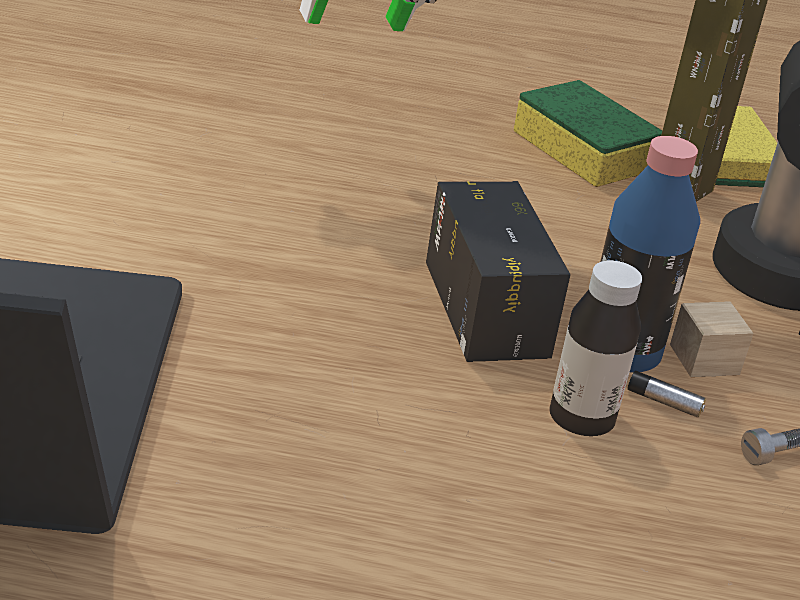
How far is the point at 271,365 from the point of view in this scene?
2.830 ft

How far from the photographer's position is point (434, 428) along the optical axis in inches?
32.62

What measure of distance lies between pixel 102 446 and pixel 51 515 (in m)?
0.067

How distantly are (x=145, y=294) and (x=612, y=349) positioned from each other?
0.318 meters

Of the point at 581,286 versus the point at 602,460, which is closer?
the point at 602,460

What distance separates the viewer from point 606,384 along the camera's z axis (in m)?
0.816

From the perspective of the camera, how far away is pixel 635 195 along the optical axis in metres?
0.846

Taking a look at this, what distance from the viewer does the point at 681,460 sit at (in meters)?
0.830

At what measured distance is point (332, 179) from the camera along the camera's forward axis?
1.076 m

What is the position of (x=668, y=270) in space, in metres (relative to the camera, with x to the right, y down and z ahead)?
(0.175, -0.019, 0.857)

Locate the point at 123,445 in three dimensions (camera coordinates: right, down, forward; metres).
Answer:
(-0.161, 0.085, 0.765)

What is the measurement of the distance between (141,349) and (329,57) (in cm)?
51.7

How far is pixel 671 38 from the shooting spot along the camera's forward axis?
1415 millimetres

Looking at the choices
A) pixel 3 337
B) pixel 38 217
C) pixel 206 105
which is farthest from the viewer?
pixel 206 105

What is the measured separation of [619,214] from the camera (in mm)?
854

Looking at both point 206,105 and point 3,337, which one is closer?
point 3,337

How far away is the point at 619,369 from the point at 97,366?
325 millimetres
